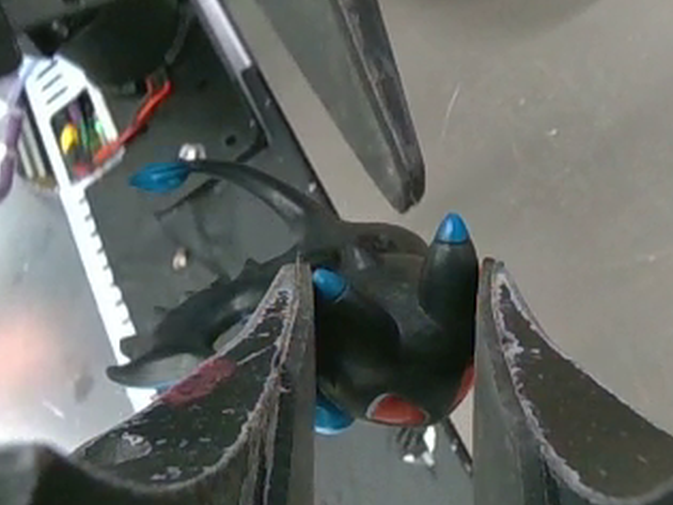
whether the spot at pixel (60, 313) is farther from the viewer than the spot at pixel (421, 337) Answer: yep
whether the spot at pixel (374, 60) is farther from the viewer than the spot at pixel (129, 146) Answer: nope
whether the spot at pixel (58, 82) is farther from the viewer than the spot at pixel (167, 304) Answer: yep
